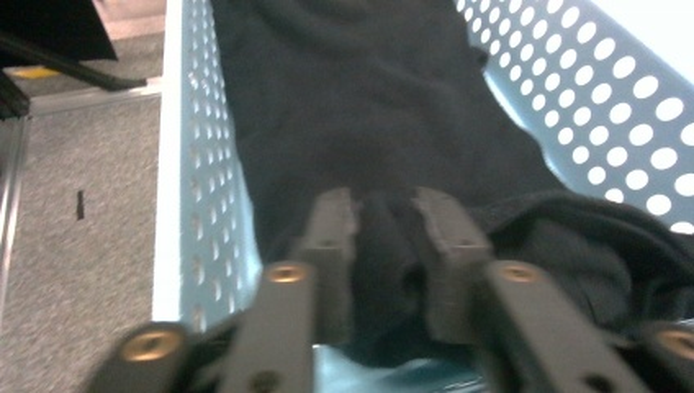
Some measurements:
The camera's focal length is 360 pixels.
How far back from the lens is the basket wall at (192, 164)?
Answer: Maybe 12.6 cm.
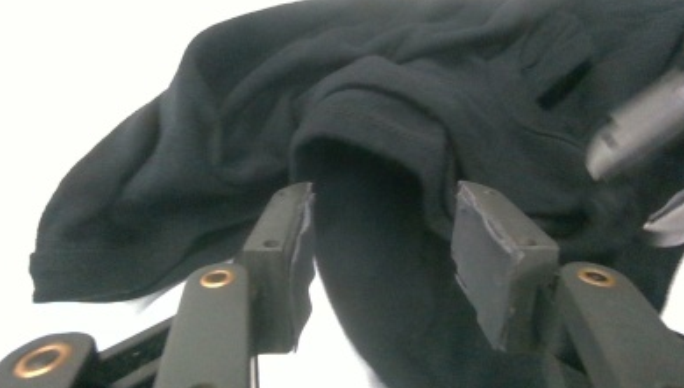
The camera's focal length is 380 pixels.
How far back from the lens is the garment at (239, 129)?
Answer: Maybe 15.5 cm.
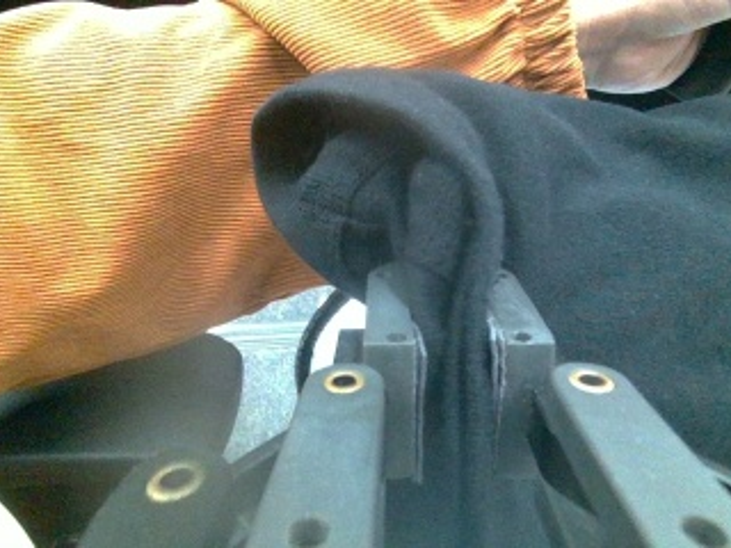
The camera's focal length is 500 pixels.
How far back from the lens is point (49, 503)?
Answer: Maybe 30.7 cm.
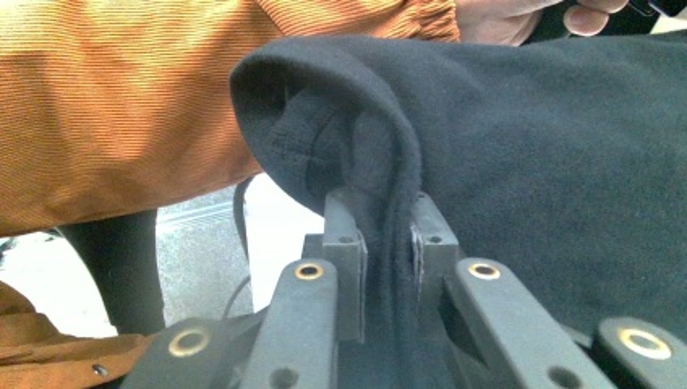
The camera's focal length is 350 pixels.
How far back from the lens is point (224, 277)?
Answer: Maybe 115.0 cm.
